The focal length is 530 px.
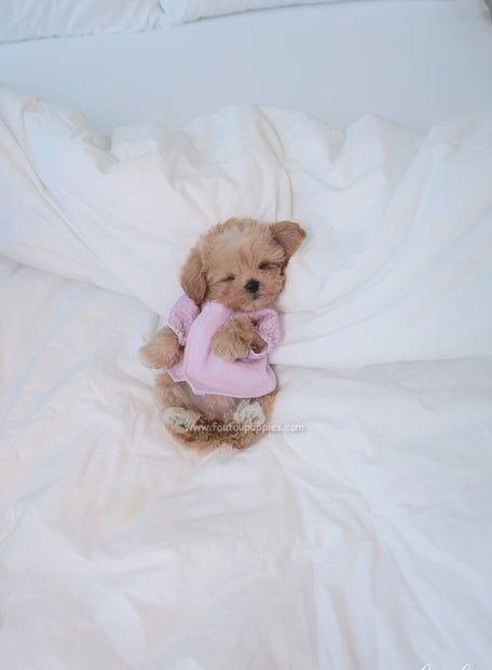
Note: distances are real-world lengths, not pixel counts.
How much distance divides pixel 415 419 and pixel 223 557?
0.34m

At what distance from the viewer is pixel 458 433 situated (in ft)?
2.53

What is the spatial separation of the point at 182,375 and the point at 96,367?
16 cm

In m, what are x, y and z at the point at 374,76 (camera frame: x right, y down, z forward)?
(0.33, -0.67, 1.38)

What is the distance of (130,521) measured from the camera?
2.38 feet

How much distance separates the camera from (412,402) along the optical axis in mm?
802

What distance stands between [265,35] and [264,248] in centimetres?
105

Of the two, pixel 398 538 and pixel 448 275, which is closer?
pixel 398 538

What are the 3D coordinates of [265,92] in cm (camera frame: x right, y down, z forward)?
(5, -61, 134)

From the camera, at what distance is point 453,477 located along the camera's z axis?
0.72 m

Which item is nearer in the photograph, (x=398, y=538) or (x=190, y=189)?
(x=398, y=538)

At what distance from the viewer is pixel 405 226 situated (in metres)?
0.85

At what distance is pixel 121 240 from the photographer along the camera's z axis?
94 centimetres

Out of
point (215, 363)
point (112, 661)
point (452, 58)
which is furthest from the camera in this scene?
point (452, 58)

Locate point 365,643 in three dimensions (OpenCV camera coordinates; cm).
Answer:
(14, 36, 62)

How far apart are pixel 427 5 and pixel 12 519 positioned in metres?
1.83

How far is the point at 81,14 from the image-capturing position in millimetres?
1535

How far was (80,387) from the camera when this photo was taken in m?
0.85

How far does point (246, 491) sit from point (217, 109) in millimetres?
944

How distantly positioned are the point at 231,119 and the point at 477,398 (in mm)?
682

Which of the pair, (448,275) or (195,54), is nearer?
(448,275)

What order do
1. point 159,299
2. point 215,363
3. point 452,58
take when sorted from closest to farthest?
point 215,363, point 159,299, point 452,58

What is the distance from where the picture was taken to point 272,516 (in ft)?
2.34
